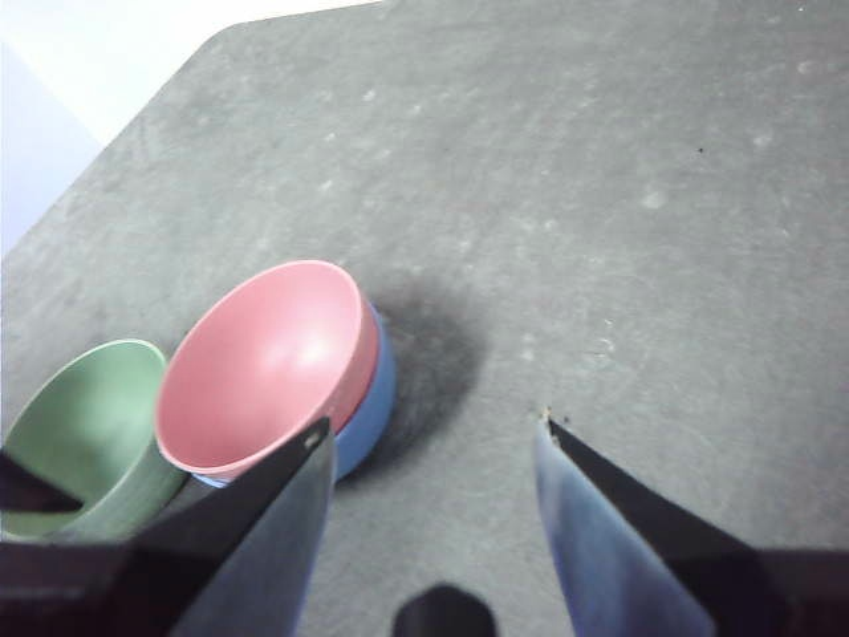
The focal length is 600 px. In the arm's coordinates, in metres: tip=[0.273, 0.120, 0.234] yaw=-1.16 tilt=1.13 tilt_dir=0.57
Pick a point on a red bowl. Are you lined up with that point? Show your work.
Red bowl: at (265, 358)
Spot straight below the gripper: below the picture
Gap right in the picture: about -0.188 m
Gap up in the picture: about 0.196 m
Picture right, in the arm's axes = (cos(yaw), sin(yaw)) = (cos(-1.16), sin(-1.16)) = (0.399, -0.917)
Picture up, in the arm's axes = (-sin(yaw), cos(yaw)) = (0.917, 0.399)
Move = gap right * picture right + gap up * picture up = -0.188 * (0.399, -0.917) + 0.196 * (0.917, 0.399) = (0.105, 0.251) m
Target = tip + move = (0.273, 0.120) + (0.105, 0.251) = (0.378, 0.371) m
Length of the move = sqrt(0.105^2 + 0.251^2) = 0.272 m
Lined up (within 0.02 m)? 0.272 >= 0.02, so no
